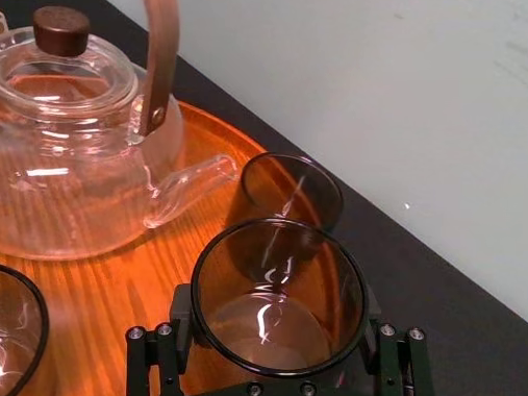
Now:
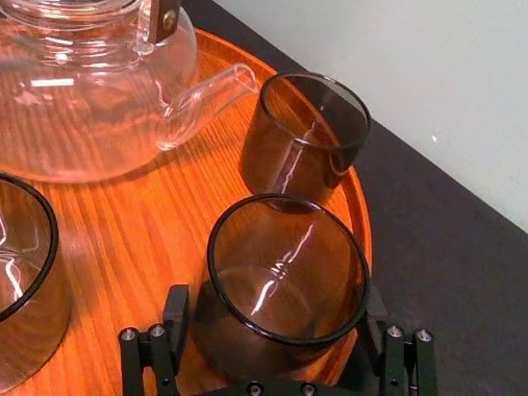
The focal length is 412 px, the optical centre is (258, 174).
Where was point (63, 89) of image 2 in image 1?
[57, 177]
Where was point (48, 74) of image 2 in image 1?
[44, 164]
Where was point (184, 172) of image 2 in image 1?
[170, 246]
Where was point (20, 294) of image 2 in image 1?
[5, 376]
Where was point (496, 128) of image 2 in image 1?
[461, 199]
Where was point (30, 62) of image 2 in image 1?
[28, 152]
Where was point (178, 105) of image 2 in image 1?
[165, 188]
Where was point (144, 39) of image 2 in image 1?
[135, 131]
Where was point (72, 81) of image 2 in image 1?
[67, 171]
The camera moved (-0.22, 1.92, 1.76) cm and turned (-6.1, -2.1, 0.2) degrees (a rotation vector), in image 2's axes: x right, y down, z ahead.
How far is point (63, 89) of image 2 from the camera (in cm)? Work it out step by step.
In image 1: (57, 177)
Lens distortion: small
Corrected for the turn = (57, 177) rotated by (6.1, 2.1, -0.2) degrees = (74, 134)
Shift in y = 134 − 89 = 45 px
Pixels from centre = 134 − 174 = -40 px
Depth = (focal length × move down − pixels from centre × move ahead) / shift = (412 × 1.92 − (-40) × 1.76) / 45 = (791.04 − (-70.4)) / 45 = 861.44 / 45 = 19.1 cm
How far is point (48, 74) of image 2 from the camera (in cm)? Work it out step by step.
In image 1: (44, 164)
Lens distortion: small
Corrected for the turn = (44, 164) rotated by (6.1, 2.1, -0.2) degrees = (61, 121)
Shift in y = 121 − 74 = 47 px
Pixels from centre = 121 − 174 = -53 px
Depth = (focal length × move down − pixels from centre × move ahead) / shift = (412 × 1.92 − (-53) × 1.76) / 47 = (791.04 − (-93.28)) / 47 = 884.32 / 47 = 18.8 cm
